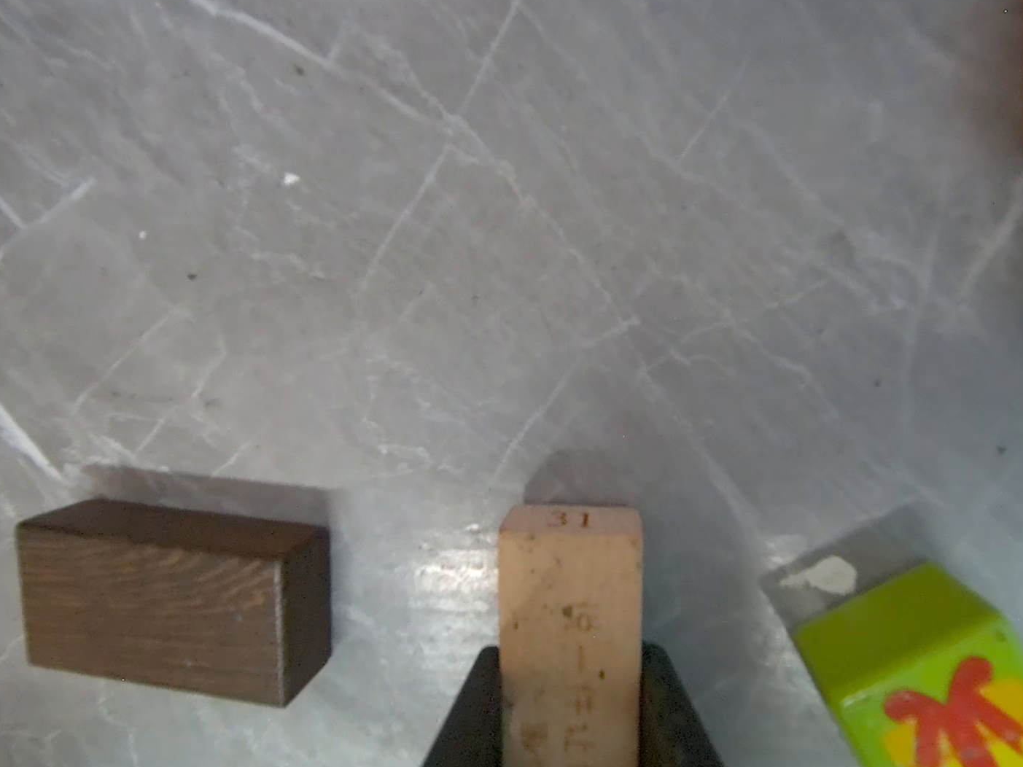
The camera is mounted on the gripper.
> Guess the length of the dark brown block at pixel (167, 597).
Around 0.062 meters
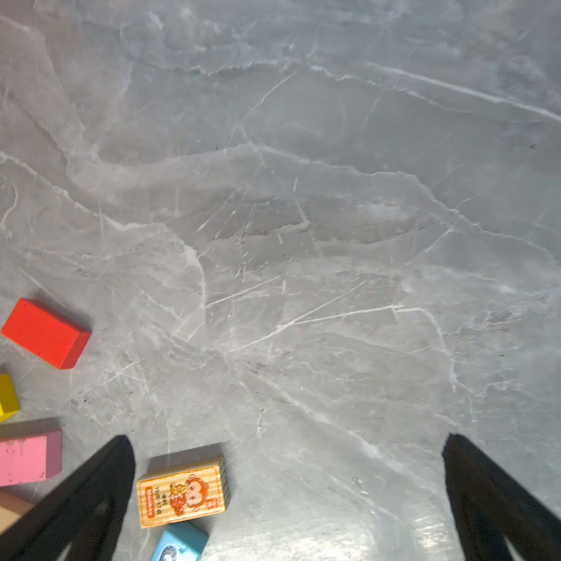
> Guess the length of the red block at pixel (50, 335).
Around 0.064 meters
